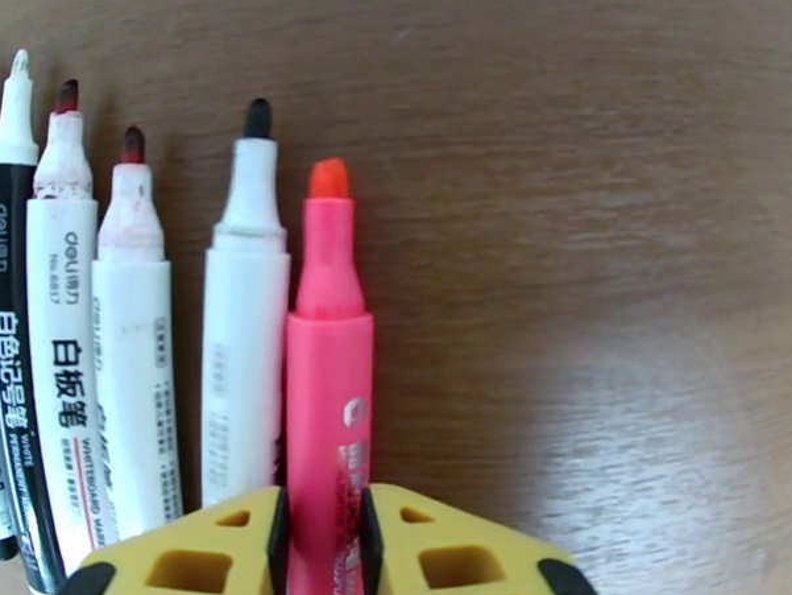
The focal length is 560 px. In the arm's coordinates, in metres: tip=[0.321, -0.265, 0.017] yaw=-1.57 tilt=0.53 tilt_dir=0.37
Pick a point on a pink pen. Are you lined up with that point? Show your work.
Pink pen: pixel (328, 363)
Spot straight below the gripper: (345, 499)
Error right in the picture ≈ -0.002 m
Error up in the picture ≈ 0.027 m
Picture right, in the arm's axes = (cos(yaw), sin(yaw)) = (cos(-1.57), sin(-1.57)) = (0.001, -1.000)
Picture up, in the arm's axes = (-sin(yaw), cos(yaw)) = (1.000, 0.001)
Move = error right × picture right + error up × picture up = -0.002 × (0.001, -1.000) + 0.027 × (1.000, 0.001) = (0.027, 0.002) m
Target = tip + move = (0.321, -0.265) + (0.027, 0.002) = (0.348, -0.263) m
Length of the move = √(0.027² + 0.002²) = 0.027 m
Lined up (within 0.02 m)? 0.027 ≥ 0.02, so no
